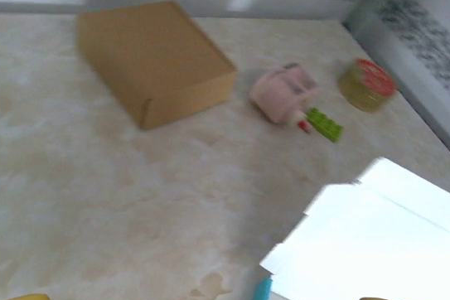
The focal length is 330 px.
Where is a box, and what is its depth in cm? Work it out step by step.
Position in the image: (148, 50)
Edge pixels: (117, 8), (198, 111)
Size in the image = √((198 - 117)² + (111 - 8)²) = 131 px
Physical size ≈ 16.9 cm
Depth = focal length × physical size / size in the image = 330 × 16.9 / 131 = 42.6 cm
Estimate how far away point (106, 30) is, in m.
0.395
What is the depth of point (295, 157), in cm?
47.0
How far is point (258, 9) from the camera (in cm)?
64.2
